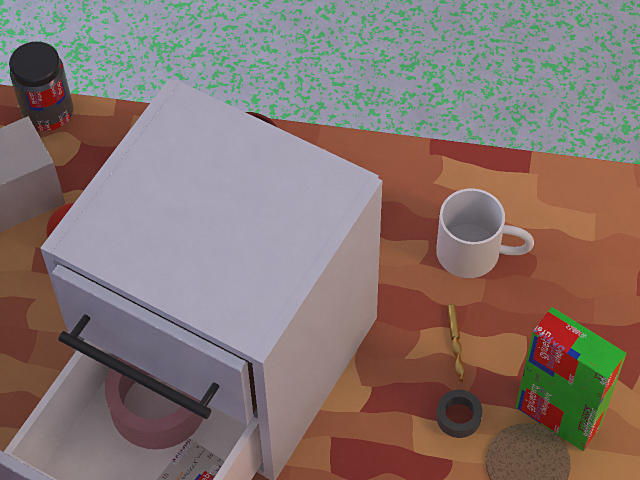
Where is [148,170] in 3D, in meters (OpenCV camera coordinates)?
(-0.169, -0.068, 1.578)

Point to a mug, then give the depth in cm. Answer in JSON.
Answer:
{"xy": [475, 233], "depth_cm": 187.2}

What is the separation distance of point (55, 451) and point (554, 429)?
541 millimetres

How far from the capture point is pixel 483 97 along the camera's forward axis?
305.1 cm

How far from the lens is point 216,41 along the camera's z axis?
3.125 metres

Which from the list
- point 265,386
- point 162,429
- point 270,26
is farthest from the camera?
point 270,26

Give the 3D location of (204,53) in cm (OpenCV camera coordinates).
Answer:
(-22.4, -36.2, 311.1)

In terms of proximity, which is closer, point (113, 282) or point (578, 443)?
point (113, 282)

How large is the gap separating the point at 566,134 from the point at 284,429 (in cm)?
149.0

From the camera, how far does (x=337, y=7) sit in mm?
3164

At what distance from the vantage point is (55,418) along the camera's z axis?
1.687 metres

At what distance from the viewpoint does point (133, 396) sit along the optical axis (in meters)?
1.760

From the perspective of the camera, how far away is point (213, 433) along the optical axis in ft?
5.697

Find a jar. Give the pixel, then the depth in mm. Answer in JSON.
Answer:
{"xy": [41, 85], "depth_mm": 1874}

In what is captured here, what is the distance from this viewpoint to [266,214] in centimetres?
155.1

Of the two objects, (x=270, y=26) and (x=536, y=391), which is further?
(x=270, y=26)

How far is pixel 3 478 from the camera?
1.633m

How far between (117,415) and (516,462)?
0.431 metres

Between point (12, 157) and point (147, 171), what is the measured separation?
12.24 inches
